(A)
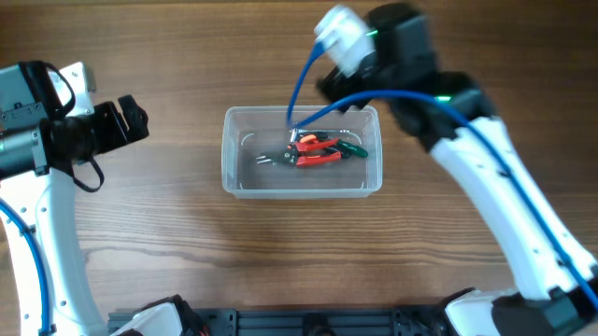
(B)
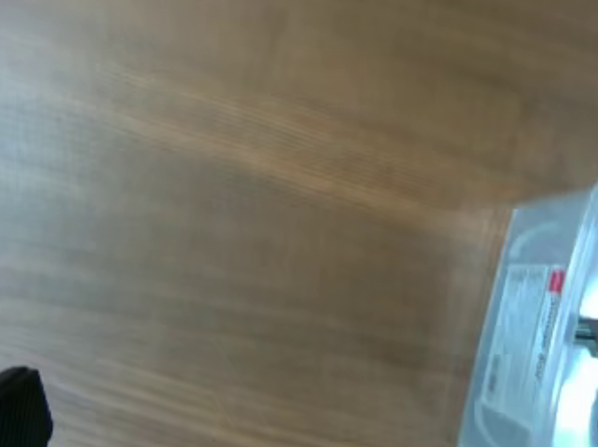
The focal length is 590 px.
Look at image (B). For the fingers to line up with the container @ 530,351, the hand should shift 10.0 centimetres to the right.
